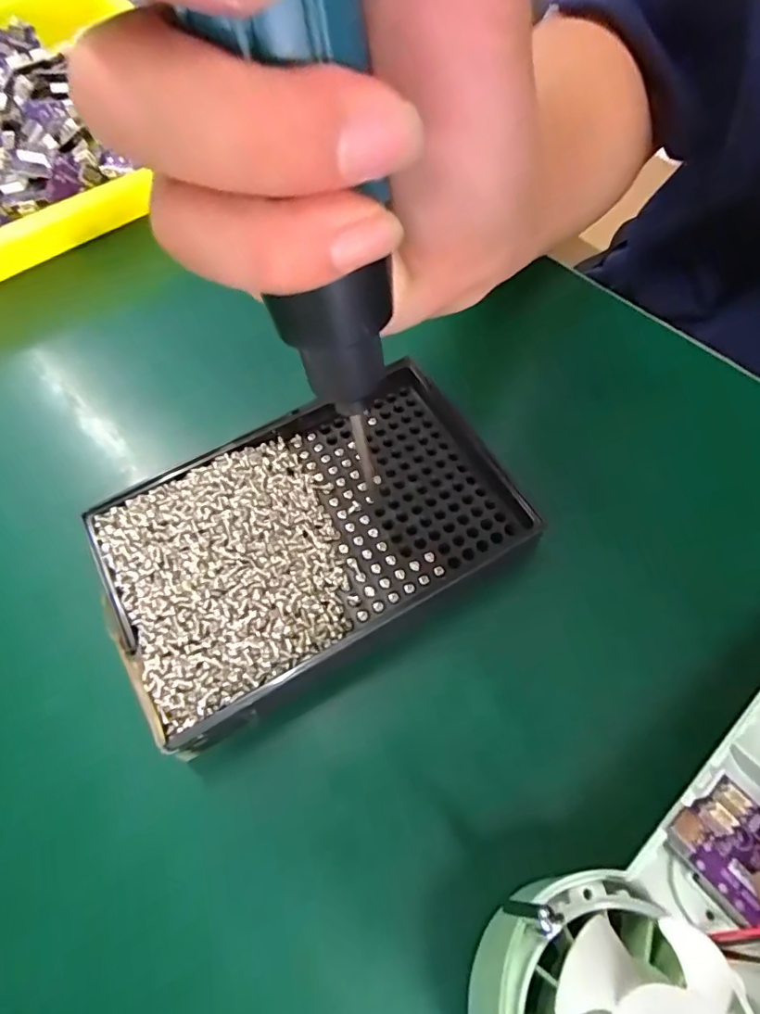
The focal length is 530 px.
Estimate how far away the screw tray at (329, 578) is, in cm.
18.8
